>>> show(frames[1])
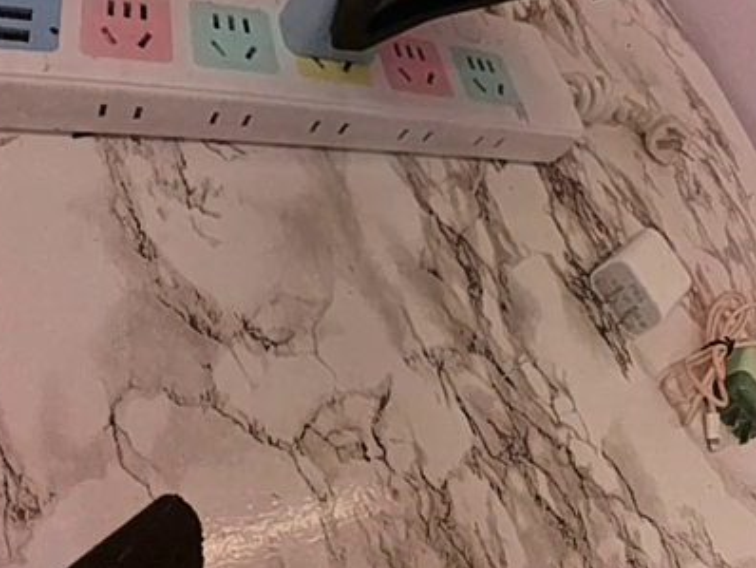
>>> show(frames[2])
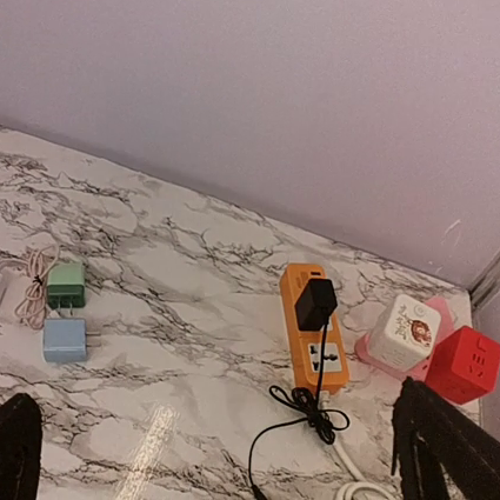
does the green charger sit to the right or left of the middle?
Left.
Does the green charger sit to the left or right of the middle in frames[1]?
Right.
